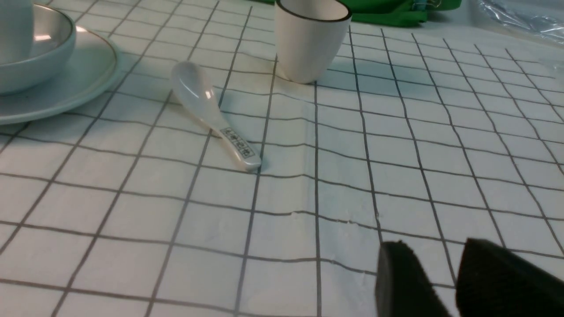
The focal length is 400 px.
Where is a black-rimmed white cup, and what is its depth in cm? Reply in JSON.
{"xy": [311, 40], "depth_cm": 39.1}
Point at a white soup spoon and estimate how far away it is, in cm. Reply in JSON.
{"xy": [211, 115], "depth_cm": 35.9}
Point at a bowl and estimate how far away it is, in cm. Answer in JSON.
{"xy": [53, 64], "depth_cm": 32.5}
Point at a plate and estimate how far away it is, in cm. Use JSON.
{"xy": [90, 83], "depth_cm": 35.9}
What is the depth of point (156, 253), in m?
0.253
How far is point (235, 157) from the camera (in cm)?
33.4
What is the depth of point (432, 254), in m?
0.288
